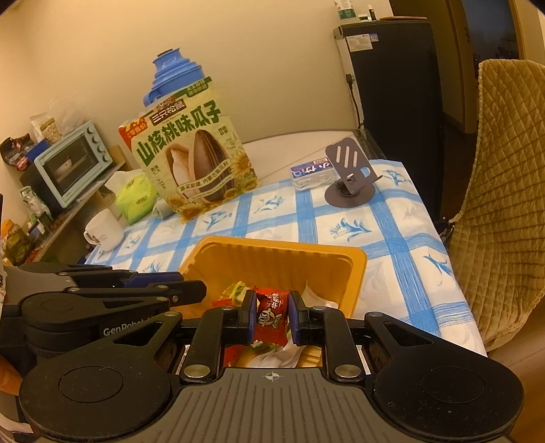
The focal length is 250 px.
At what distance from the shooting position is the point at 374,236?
330 mm

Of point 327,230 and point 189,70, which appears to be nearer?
point 327,230

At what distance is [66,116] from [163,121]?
44.61 inches

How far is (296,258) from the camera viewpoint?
0.274 metres

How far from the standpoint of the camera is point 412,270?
26.8 centimetres

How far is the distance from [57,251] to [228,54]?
4.423 feet

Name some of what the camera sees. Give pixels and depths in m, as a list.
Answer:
- orange tray [355, 272]: 0.222 m
- red snack packet [271, 312]: 0.127 m

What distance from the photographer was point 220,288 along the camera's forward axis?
0.336 metres

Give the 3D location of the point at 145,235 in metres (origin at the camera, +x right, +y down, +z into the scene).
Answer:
(-0.296, 0.030, 0.548)

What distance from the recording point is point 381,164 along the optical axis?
459 millimetres

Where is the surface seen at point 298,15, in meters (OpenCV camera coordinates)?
(0.102, -0.831, 0.785)

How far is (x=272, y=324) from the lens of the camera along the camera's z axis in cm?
12.8

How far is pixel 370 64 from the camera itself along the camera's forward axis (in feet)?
2.072

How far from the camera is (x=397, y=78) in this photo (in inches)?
25.22

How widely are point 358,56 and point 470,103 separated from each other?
2030 millimetres

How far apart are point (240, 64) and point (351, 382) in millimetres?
1155

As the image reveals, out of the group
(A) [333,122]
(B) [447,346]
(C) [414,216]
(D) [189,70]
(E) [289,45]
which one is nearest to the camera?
(B) [447,346]

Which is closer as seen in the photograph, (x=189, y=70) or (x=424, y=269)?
(x=424, y=269)
